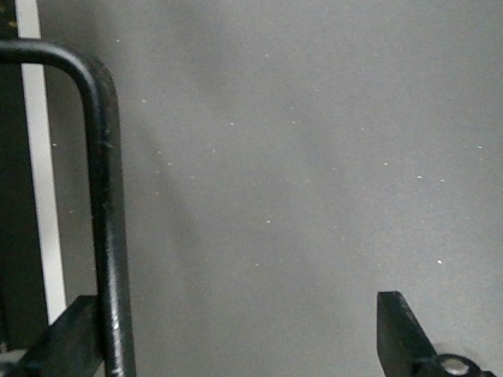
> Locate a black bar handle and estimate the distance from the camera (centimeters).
[108, 215], 13.4 cm
